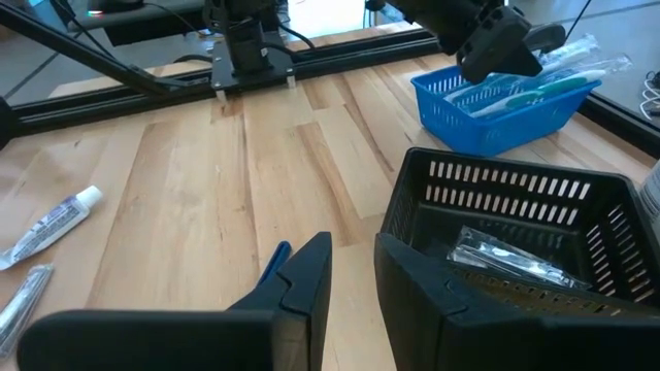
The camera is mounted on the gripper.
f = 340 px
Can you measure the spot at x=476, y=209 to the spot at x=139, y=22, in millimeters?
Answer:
~773mm
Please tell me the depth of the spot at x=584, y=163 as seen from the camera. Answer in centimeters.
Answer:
~33cm
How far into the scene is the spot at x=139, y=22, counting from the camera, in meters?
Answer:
~0.71m
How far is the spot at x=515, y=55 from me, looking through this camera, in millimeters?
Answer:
~308mm
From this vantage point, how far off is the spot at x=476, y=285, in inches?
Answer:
~8in
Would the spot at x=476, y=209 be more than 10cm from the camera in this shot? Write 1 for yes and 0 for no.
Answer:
1
